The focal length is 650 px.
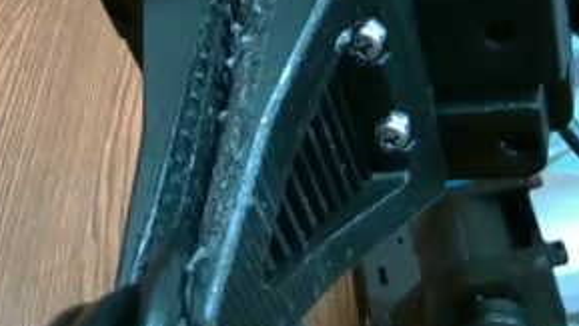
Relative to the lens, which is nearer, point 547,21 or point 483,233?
point 547,21

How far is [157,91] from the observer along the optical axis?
11.0 cm

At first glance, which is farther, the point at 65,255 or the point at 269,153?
the point at 65,255

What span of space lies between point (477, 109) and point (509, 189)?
24.0cm

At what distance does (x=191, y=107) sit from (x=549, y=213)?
11.27 inches

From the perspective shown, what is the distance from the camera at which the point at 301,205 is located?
0.110 meters

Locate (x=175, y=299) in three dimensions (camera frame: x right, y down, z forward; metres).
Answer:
(-0.016, 0.019, 0.088)

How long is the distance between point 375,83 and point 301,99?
2.5 centimetres

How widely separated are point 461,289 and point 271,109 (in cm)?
26.7

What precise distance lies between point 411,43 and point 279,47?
37 millimetres

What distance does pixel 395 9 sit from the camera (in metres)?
0.121

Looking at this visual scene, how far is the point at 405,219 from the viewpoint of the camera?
0.135 meters

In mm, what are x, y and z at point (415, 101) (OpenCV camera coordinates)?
(24, -12, 131)

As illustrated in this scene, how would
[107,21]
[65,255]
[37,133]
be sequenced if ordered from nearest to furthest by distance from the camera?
1. [65,255]
2. [37,133]
3. [107,21]

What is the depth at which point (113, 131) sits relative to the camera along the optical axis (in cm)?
52.4

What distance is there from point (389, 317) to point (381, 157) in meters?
0.337

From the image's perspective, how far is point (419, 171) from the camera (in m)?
0.135

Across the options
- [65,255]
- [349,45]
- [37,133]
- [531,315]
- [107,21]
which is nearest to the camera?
[349,45]

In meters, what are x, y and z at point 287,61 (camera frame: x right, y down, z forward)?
(-0.001, -0.016, 0.101)

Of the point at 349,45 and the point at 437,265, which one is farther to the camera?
the point at 437,265

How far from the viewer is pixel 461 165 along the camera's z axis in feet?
0.476

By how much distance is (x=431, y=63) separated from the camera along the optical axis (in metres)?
0.136

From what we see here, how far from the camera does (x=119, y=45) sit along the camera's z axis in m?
0.595
